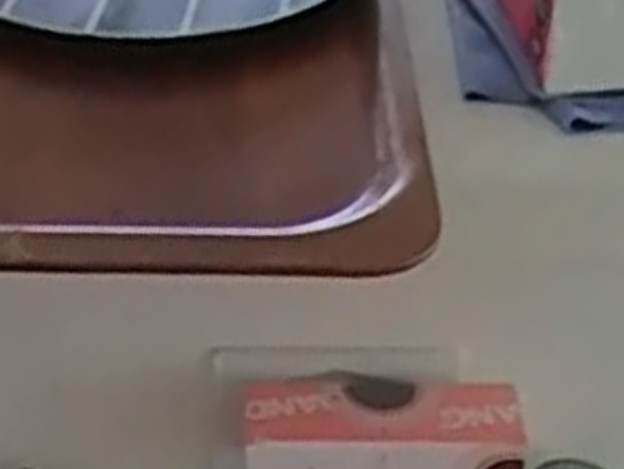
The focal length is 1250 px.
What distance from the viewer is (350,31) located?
0.722 m

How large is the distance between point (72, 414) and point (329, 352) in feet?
0.570

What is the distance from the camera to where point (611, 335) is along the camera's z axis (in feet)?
2.364

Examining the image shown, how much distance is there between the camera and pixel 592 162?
0.645 m

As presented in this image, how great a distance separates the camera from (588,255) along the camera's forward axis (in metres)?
0.683

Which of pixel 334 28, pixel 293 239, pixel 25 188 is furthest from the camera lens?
pixel 334 28

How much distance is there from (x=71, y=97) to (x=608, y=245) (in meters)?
0.303

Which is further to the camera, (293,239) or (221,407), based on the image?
(221,407)

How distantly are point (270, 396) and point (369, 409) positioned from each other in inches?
2.21

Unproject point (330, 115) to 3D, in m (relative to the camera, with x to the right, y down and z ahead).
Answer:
(0.009, -0.062, 0.664)

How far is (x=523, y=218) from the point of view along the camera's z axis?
657mm

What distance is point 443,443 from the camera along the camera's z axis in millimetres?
685

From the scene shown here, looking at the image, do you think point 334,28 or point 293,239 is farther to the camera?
point 334,28

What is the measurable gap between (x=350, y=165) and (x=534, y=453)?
0.802 ft

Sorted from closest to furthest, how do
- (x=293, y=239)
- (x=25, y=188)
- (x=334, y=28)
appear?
(x=293, y=239) → (x=25, y=188) → (x=334, y=28)

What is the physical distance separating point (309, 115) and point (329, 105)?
1.2cm

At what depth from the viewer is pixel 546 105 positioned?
2.235ft

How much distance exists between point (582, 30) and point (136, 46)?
0.242m

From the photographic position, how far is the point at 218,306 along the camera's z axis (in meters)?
0.704

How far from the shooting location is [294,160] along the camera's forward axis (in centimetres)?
64.4

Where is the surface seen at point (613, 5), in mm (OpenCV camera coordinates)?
(149, -113, 648)

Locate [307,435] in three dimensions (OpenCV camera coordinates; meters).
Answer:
(-0.002, 0.111, 0.686)

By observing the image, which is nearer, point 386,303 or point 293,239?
point 293,239
